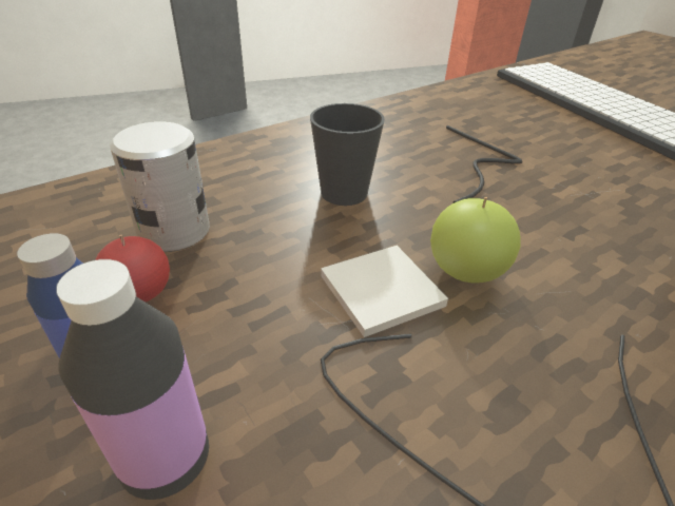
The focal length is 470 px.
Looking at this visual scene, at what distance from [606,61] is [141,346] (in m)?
1.15

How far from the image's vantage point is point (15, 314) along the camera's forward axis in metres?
0.40

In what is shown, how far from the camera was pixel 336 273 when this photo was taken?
0.44m

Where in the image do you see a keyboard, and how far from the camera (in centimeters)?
(599, 104), 77.8 centimeters

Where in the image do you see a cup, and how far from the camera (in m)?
[346,150], 0.493 m

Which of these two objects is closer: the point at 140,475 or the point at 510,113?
the point at 140,475

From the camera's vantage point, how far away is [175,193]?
433 mm

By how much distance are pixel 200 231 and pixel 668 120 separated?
0.73 metres

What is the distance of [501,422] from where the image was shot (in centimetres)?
33.4

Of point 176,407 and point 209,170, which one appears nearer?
point 176,407

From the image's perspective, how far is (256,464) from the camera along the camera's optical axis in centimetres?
30.5

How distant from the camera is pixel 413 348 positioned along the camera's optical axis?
384 millimetres

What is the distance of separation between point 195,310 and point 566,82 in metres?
0.79

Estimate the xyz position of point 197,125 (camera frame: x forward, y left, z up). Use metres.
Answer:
(2.743, 0.821, 0.747)

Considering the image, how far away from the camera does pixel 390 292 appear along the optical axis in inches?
16.59

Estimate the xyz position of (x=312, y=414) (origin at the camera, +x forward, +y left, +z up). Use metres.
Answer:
(0.335, 0.018, -0.116)

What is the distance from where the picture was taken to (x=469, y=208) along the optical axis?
417 mm

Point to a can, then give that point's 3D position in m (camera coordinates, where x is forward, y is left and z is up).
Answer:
(161, 183), at (0.422, 0.159, 0.062)

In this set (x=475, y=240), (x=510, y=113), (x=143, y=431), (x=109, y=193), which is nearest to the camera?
(x=143, y=431)

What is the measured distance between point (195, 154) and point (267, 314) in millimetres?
168

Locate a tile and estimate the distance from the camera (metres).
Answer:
(382, 290), 0.423 metres
